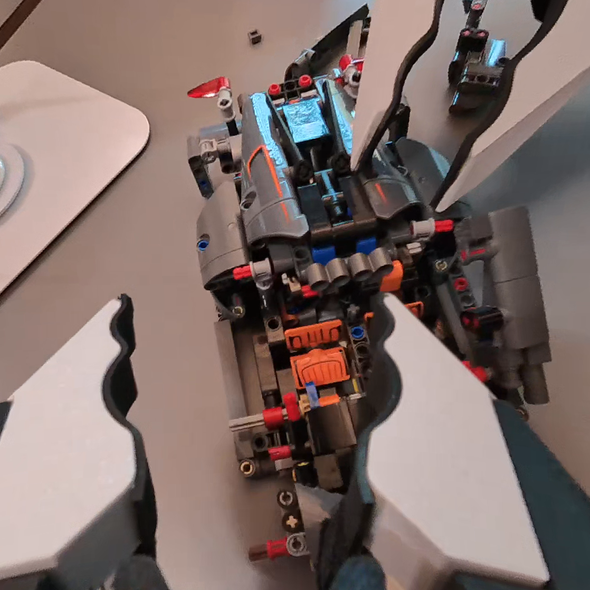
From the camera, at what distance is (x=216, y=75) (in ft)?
1.02

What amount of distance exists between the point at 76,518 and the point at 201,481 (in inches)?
5.19

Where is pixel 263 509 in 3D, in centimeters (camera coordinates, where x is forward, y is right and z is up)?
(17.3, -1.5, -9.3)

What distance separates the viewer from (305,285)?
17.0 cm

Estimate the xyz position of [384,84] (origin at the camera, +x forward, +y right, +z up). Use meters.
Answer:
(0.162, 0.029, 0.072)

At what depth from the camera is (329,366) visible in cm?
17.1

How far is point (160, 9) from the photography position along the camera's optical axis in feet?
1.17

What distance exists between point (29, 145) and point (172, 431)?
9.13 inches

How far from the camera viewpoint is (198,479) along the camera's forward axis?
18.1 centimetres

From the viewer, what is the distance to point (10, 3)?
38.3 cm

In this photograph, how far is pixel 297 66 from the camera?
27.4 cm

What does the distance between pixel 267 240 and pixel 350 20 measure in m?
0.21

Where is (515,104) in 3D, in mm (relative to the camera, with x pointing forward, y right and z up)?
(153, 69, 59)

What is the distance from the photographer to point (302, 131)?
0.657 ft

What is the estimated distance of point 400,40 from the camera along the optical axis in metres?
0.16
